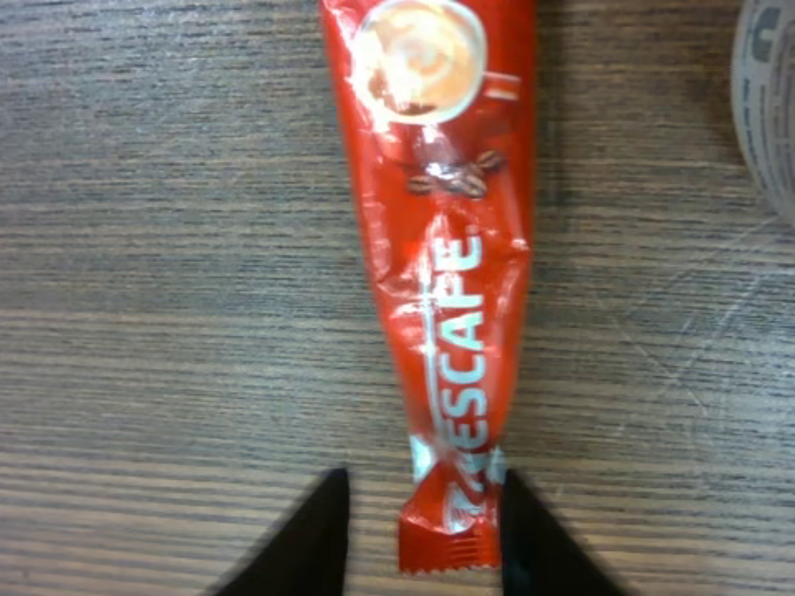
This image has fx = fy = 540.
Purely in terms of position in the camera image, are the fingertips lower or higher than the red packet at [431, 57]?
Lower.
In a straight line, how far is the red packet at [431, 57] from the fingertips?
71 millimeters.
